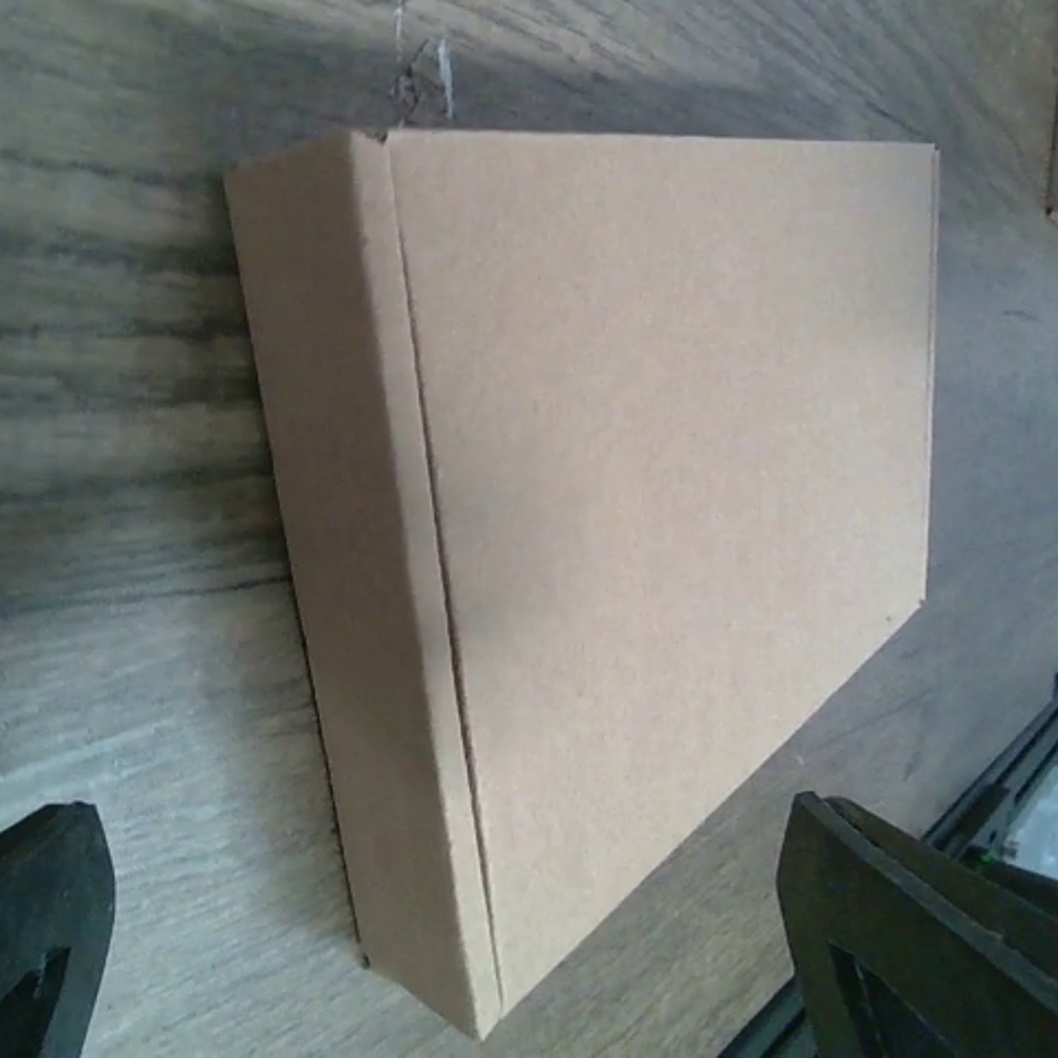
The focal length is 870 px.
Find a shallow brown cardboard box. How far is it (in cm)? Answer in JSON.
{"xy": [596, 386], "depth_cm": 13.1}
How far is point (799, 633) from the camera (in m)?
0.20
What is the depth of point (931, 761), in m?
0.41
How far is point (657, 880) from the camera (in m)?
0.23
